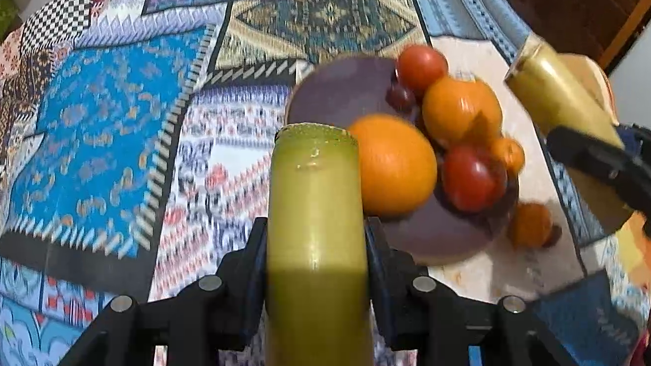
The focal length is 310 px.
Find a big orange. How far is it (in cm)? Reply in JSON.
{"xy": [396, 157], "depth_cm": 16.2}
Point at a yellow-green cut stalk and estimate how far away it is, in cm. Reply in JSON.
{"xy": [319, 342], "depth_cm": 7.5}
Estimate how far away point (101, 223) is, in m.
0.16
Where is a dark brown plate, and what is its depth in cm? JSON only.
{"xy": [344, 89], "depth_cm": 24.9}
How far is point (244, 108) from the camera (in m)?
0.23
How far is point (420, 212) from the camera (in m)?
0.20
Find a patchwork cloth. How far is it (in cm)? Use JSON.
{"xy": [129, 116], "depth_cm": 22.5}
